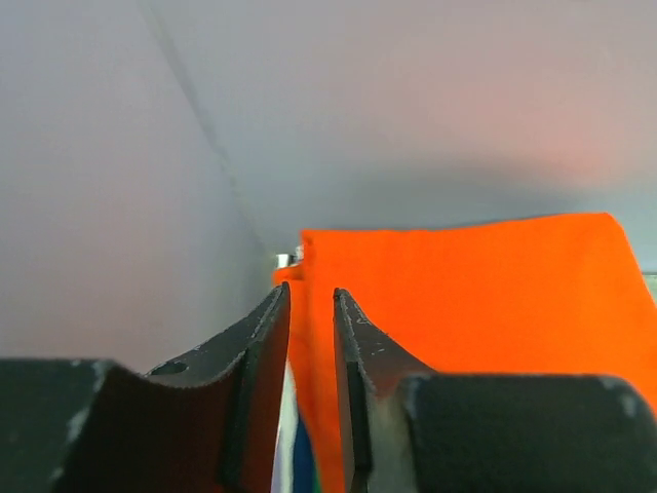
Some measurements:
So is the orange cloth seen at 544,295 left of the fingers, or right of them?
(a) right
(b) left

(a)

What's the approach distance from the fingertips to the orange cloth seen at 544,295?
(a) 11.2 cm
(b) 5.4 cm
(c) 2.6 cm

(b)

